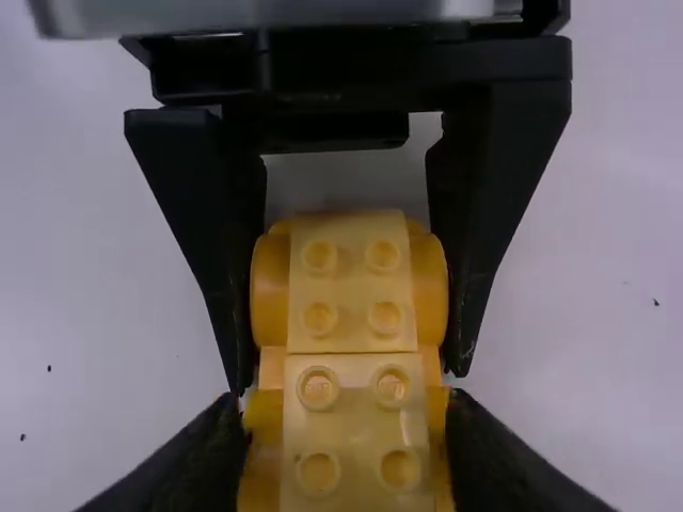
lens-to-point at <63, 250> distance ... 153 millimeters.
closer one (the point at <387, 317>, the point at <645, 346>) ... The point at <387, 317>.
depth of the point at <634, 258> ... 154 millimeters.
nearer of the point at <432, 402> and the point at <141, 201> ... The point at <432, 402>.
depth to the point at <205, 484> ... 83 millimeters.
